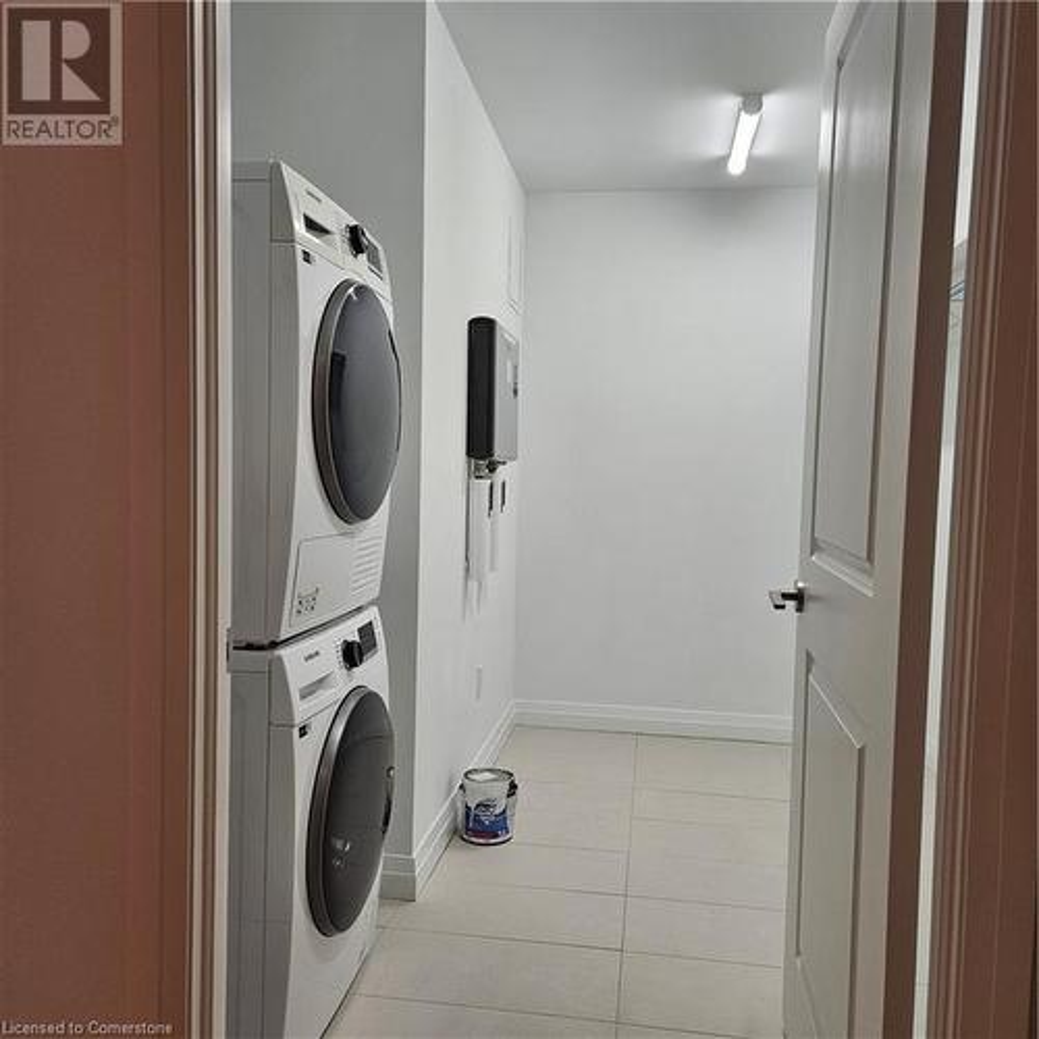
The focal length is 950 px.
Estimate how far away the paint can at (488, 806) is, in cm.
316.0
